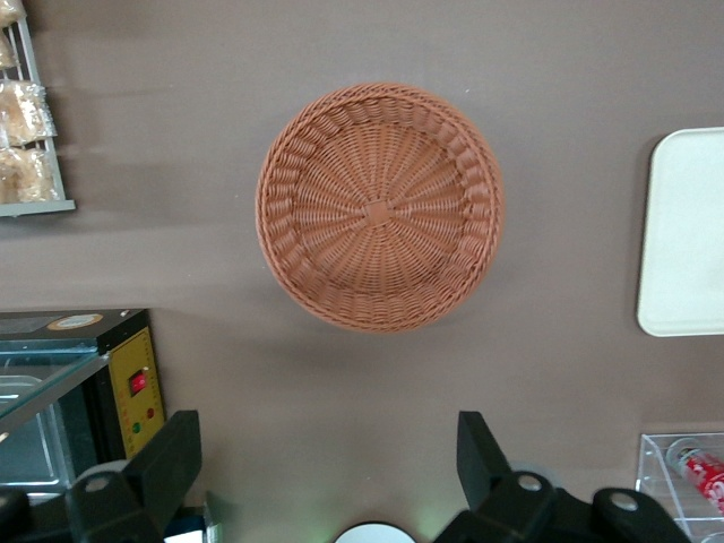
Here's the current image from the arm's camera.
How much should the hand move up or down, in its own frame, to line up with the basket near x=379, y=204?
Up by 7.8 cm

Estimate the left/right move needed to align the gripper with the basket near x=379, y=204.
Right by 3.3 cm

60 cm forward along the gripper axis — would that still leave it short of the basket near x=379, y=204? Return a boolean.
False

